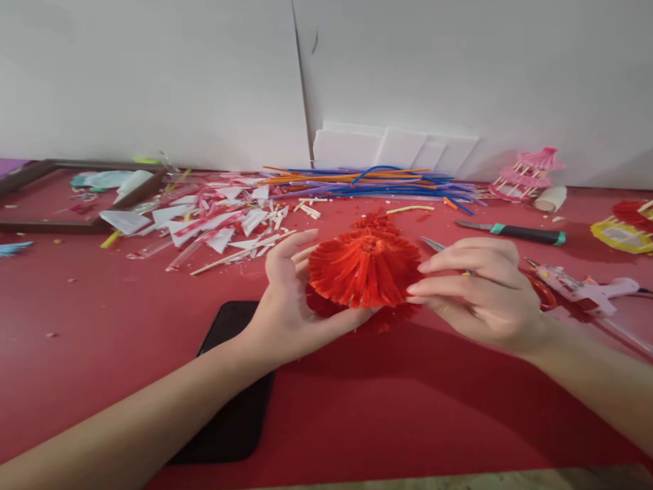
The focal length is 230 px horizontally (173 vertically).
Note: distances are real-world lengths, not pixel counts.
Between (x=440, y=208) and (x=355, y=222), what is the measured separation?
182 mm

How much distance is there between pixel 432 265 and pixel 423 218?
279 millimetres

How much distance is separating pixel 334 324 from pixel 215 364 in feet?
0.30

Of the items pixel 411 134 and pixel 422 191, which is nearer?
pixel 411 134

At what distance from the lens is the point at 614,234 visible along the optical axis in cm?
33.4

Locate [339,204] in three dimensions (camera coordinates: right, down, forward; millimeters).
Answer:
(26, -101, 432)

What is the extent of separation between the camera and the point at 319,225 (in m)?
0.39

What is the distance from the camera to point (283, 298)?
0.18m

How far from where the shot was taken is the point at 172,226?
0.38m

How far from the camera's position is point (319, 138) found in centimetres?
42.5

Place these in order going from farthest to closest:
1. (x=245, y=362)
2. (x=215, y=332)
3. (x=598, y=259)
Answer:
(x=598, y=259), (x=215, y=332), (x=245, y=362)

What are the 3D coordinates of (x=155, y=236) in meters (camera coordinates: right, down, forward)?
(-0.246, -0.017, 0.380)

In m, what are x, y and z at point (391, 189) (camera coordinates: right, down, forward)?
(0.132, -0.150, 0.445)

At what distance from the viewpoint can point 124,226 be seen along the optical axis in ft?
1.26

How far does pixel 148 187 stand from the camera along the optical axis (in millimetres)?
450

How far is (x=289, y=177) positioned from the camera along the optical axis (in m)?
0.45

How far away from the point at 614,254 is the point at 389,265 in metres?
0.48

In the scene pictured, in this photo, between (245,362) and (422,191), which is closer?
(245,362)

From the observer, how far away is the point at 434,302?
0.16 m

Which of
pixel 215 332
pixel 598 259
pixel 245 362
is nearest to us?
pixel 245 362

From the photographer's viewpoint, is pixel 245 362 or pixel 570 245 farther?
pixel 570 245

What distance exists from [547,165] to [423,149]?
0.23 m

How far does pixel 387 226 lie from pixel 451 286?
0.825 ft
